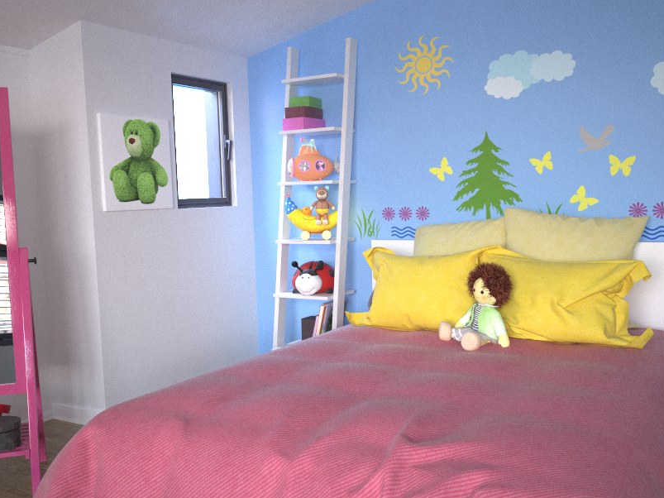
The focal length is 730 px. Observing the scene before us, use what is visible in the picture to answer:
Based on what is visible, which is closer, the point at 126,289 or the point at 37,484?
the point at 37,484

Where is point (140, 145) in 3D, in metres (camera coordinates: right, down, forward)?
(-0.92, -0.50, 3.52)

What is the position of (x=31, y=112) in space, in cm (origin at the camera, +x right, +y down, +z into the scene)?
(-141, -64, 343)

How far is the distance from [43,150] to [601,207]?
258 cm

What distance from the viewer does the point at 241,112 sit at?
4.23 metres

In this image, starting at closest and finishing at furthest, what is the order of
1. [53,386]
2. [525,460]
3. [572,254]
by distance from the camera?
[525,460] → [572,254] → [53,386]

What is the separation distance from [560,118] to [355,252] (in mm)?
1257

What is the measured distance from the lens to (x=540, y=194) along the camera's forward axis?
3.48 meters

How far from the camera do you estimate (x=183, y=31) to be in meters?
3.63

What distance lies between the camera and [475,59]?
358cm

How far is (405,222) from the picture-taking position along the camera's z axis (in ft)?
12.6

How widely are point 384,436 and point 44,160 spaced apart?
236 cm

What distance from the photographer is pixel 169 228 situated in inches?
146

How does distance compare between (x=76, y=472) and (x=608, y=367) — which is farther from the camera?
(x=608, y=367)

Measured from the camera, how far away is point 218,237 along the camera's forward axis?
160 inches

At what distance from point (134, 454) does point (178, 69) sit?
233 centimetres

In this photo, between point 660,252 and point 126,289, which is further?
point 126,289

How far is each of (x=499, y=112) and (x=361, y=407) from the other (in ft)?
6.58

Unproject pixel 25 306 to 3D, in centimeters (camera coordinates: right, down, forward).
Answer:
(-114, 21, 269)

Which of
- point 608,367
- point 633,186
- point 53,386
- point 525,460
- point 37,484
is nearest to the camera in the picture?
point 525,460

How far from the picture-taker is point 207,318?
3.98 m

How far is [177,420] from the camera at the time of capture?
2028 millimetres

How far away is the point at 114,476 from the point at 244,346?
2.31m
